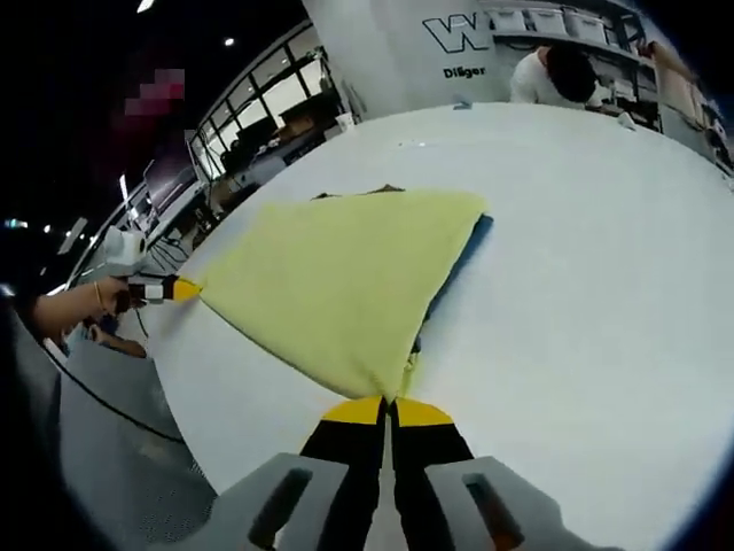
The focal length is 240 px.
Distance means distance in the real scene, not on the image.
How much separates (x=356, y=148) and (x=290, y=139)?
1.876 metres

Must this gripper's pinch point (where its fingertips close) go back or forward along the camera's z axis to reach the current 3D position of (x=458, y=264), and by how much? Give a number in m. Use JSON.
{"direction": "forward", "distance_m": 0.051}

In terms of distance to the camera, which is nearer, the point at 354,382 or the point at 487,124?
the point at 354,382

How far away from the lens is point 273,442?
0.414 ft

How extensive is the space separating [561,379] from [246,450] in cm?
20.8

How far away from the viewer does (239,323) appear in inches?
8.61

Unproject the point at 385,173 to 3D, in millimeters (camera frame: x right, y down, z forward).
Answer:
(11, -181, 360)

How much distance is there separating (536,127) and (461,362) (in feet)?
1.808

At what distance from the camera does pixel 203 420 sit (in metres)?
0.151

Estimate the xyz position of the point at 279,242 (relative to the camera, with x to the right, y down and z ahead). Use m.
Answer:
(-0.129, -0.056, 0.291)

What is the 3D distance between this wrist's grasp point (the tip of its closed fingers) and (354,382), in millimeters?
26

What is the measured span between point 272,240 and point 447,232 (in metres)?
0.238

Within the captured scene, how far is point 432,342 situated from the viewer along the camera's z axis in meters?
0.144

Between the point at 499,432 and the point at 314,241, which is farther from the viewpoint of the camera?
the point at 314,241

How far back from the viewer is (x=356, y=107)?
2073 millimetres

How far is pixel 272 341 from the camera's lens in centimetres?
18.2

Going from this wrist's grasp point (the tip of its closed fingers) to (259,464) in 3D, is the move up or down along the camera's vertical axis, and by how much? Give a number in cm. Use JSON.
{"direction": "down", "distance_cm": 6.4}

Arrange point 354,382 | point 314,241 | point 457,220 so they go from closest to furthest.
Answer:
point 354,382 → point 457,220 → point 314,241

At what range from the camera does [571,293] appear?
127 mm

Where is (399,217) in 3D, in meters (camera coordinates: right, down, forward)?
(0.020, -0.065, 0.221)

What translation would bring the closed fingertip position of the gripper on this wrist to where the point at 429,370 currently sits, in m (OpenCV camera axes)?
(0.018, -0.007, 0.005)

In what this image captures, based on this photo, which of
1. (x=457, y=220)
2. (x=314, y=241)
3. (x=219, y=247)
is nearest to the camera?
(x=457, y=220)

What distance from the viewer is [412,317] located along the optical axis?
14.8cm

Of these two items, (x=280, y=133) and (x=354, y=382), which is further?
(x=280, y=133)

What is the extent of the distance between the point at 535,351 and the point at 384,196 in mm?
221

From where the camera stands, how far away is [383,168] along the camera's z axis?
383 mm

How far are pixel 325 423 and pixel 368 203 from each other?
0.237 metres
